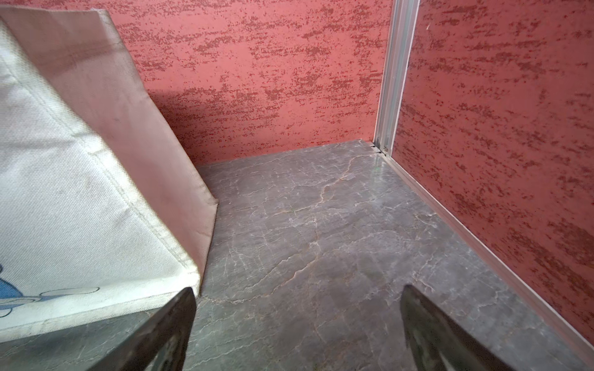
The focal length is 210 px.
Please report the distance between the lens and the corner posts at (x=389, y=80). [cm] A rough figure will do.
Somewhere near 43 cm.
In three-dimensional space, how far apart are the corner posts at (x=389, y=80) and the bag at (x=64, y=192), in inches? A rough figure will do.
That's roughly 20 in.
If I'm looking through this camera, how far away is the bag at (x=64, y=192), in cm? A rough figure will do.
14 cm or so.
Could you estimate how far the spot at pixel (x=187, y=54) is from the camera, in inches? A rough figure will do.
The camera is 14 in from the spot at pixel (x=187, y=54).
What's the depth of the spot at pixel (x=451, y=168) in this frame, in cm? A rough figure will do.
Estimated at 34 cm.
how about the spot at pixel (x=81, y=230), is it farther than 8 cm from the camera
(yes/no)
Yes
